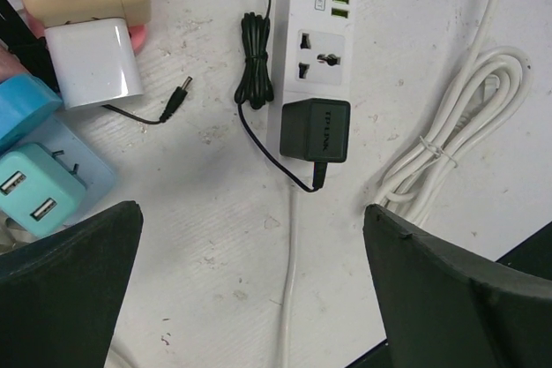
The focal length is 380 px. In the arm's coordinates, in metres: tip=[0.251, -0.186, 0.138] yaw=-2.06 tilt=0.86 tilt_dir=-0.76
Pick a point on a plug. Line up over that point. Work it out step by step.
Plug: at (15, 107)
Where the gripper would land: (205, 178)
Gap right in the picture: about -0.093 m
Gap up in the picture: about 0.040 m
Picture right, in the arm's axes = (cos(yaw), sin(yaw)) = (cos(-2.06), sin(-2.06)) = (-0.470, -0.883)
Picture up, in the arm's axes = (-sin(yaw), cos(yaw)) = (0.883, -0.470)
Move = gap right * picture right + gap up * picture up = -0.093 * (-0.470, -0.883) + 0.040 * (0.883, -0.470) = (0.079, 0.063) m
New position = tip + move = (0.251, -0.186) + (0.079, 0.063) = (0.330, -0.123) m
Length of the move = sqrt(0.079^2 + 0.063^2) = 0.101 m
Lined up before the move (within 0.02 m)? 0.101 >= 0.02, so no
